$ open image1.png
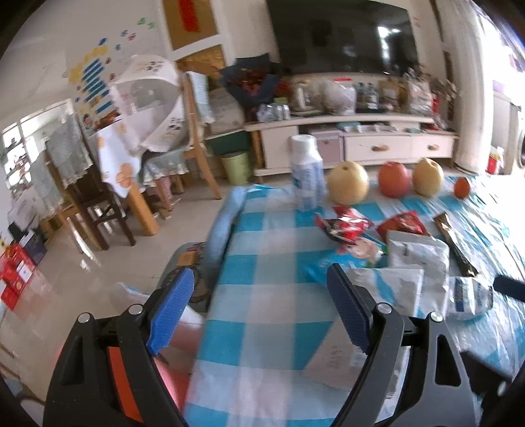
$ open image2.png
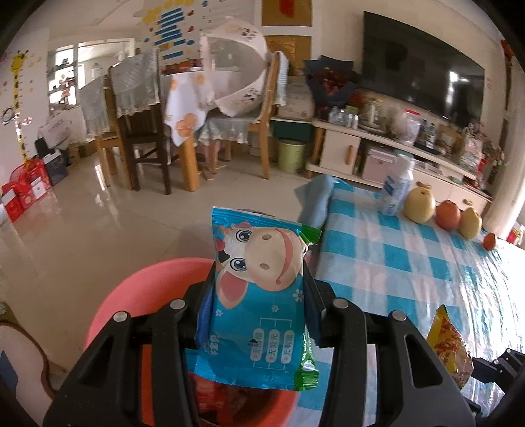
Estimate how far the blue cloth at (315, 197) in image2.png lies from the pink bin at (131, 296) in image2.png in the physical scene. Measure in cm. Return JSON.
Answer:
{"result_cm": 36.5}
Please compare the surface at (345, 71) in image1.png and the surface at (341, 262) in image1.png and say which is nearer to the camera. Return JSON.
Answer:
{"result": "surface at (341, 262) in image1.png"}
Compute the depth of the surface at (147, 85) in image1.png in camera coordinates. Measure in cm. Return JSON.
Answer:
{"result_cm": 86.2}
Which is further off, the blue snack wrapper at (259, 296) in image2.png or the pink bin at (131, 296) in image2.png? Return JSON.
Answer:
{"result": "pink bin"}
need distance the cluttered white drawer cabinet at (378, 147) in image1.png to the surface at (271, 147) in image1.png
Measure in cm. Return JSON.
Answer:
{"result_cm": 75.5}
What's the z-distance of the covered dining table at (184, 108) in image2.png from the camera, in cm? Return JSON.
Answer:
{"result_cm": 95.9}
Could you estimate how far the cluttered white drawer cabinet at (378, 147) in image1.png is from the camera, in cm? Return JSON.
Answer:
{"result_cm": 118.1}
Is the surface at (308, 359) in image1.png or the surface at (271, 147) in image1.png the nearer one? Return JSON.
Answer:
{"result": "surface at (308, 359) in image1.png"}
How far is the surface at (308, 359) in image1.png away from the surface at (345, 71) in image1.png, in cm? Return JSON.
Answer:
{"result_cm": 165.6}
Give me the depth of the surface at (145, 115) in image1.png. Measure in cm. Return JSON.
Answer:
{"result_cm": 100.1}
